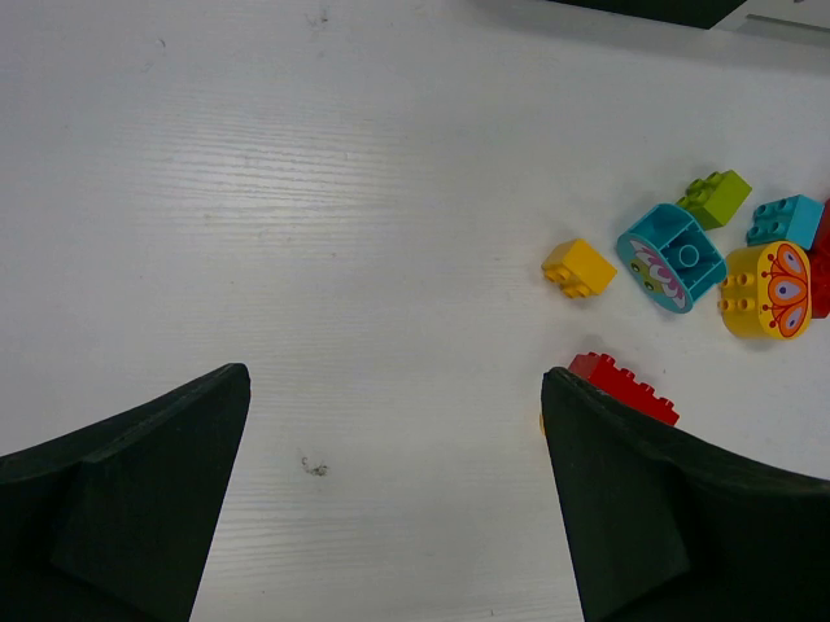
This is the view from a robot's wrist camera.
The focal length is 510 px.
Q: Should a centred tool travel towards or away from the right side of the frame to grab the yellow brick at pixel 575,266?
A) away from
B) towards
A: B) towards
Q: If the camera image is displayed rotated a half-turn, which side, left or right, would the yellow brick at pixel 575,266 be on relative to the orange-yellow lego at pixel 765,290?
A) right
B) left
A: A) right
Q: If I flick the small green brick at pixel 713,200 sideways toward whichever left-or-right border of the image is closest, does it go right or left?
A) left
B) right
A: B) right
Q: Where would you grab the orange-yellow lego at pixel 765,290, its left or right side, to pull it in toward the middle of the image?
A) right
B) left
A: B) left
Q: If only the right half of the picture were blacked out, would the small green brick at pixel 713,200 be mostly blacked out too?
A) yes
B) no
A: A) yes
